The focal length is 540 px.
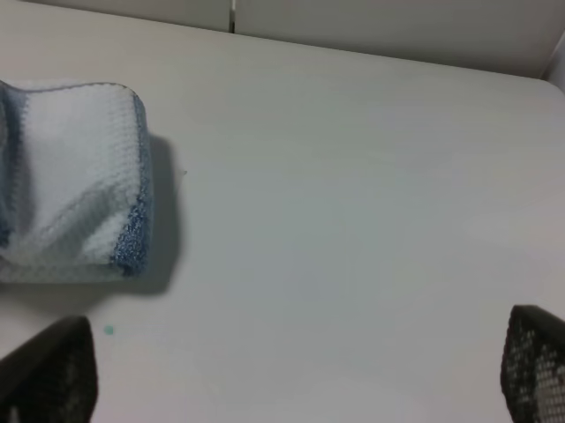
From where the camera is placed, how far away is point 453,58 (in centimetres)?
68.1

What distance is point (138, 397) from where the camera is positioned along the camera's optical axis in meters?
0.369

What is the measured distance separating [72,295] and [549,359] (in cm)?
37.0

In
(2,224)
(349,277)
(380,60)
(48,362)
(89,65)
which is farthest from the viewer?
(380,60)

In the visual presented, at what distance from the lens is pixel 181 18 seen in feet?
2.168

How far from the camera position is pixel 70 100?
45.8 cm

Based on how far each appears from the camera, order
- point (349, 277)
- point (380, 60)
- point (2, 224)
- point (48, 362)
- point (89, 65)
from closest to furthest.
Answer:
point (48, 362) → point (2, 224) → point (349, 277) → point (89, 65) → point (380, 60)

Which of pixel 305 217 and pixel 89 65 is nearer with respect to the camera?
pixel 305 217

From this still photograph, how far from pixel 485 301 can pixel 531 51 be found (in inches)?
14.62

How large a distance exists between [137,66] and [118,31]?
0.234ft

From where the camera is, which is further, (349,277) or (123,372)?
(349,277)

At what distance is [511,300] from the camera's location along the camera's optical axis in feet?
1.510

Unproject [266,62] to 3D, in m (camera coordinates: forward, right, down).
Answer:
(0.639, -0.022, -0.177)

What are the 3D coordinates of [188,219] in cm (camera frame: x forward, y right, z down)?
(47.2, -8.5, 0.8)

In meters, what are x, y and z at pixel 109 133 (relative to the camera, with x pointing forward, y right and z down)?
(0.439, -0.143, -0.063)

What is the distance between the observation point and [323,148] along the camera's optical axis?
55.5 centimetres

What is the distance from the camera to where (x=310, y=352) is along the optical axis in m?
0.406

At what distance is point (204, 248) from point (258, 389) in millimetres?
129

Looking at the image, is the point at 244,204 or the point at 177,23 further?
the point at 177,23

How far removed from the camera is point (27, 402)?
0.096 meters

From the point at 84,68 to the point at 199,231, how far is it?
255 mm

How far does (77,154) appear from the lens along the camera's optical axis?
16.54 inches

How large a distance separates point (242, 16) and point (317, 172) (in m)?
0.244
